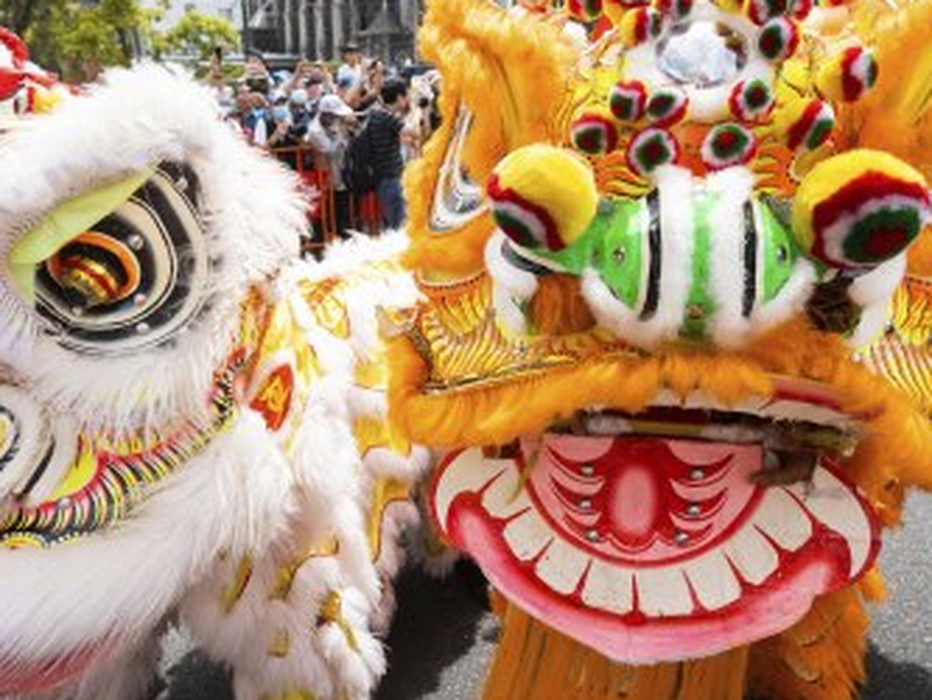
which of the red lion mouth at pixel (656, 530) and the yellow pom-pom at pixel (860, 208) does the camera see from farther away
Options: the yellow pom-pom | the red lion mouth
the red lion mouth
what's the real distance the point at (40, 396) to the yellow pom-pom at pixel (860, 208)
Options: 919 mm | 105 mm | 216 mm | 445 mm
919 mm
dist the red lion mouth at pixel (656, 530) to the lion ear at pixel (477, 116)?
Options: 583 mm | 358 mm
583 mm
